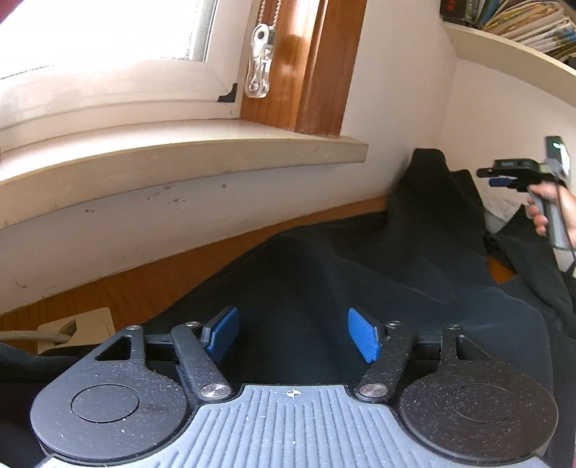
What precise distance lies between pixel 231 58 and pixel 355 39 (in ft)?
0.49

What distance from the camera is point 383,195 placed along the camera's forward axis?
0.54m

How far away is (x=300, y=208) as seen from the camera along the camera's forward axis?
0.35 m

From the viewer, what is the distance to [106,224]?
0.557ft

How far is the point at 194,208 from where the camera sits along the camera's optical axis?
23.1cm

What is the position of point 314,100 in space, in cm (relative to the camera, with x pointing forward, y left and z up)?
(25.8, -1.7, 15.3)

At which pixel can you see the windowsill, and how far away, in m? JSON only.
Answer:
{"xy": [180, 158], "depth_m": 0.158}

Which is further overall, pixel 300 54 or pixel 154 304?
pixel 300 54

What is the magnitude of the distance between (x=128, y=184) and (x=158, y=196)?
0.202ft

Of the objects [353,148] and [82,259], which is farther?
[353,148]

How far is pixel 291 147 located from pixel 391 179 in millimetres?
382

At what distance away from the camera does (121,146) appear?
5.30 inches

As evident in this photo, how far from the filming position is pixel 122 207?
176 mm

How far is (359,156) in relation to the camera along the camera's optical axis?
1.065ft

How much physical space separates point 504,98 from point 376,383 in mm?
876

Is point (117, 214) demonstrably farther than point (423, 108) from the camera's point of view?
No

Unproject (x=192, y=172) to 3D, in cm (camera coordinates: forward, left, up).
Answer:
(16.9, 7.1, 5.0)

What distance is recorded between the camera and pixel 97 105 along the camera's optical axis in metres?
0.18
